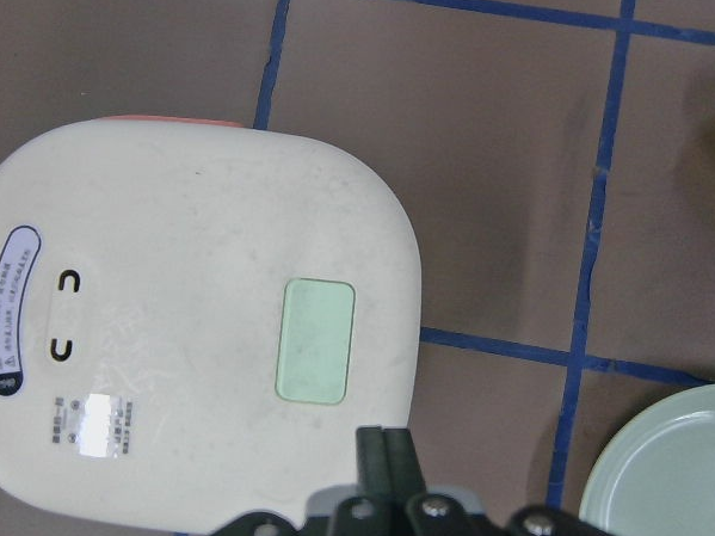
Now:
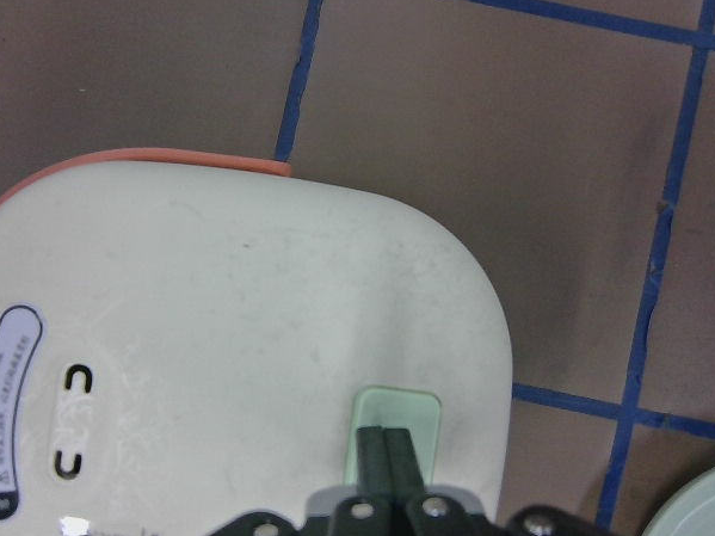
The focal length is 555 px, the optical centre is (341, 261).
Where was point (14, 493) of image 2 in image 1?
[19, 373]
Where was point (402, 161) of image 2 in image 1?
[363, 143]
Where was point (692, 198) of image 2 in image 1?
[624, 164]
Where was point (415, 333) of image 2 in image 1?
[332, 236]
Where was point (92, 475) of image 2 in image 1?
[80, 357]
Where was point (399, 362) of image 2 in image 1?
[319, 258]
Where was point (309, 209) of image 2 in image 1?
[247, 144]
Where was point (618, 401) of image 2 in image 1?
[567, 349]
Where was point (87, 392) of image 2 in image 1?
[76, 291]
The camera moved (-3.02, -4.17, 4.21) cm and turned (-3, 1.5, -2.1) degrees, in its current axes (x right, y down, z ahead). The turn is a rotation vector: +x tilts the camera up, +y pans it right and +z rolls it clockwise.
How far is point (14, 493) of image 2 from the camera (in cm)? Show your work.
In image 1: (19, 373)
Lens distortion: small
With the camera's turn undone = (19, 373) rotated by (3, -1.5, 2.1) degrees = (-1, 332)
Disparity in y = 332 - 493 = -161 px
Pixels from centre = 332 - 261 = 71 px
Depth = (focal length * move down - pixels from centre * move ahead) / disparity = (555 * (-4.17) - 71 * 4.21) / (-161) = (-2314.35 - 298.91) / (-161) = -2613.26 / (-161) = 16.2 cm
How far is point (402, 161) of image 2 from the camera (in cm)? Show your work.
In image 1: (363, 143)
Lens distortion: small
With the camera's turn undone = (363, 143) rotated by (3, -1.5, 2.1) degrees = (354, 113)
Disparity in x = 354 - 402 = -48 px
Pixels from centre = 354 - 341 = 13 px
Depth = (focal length * move right - pixels from centre * move ahead) / disparity = (555 * (-3.02) - 13 * 4.21) / (-48) = (-1676.1 - 54.73) / (-48) = -1730.83 / (-48) = 36.1 cm
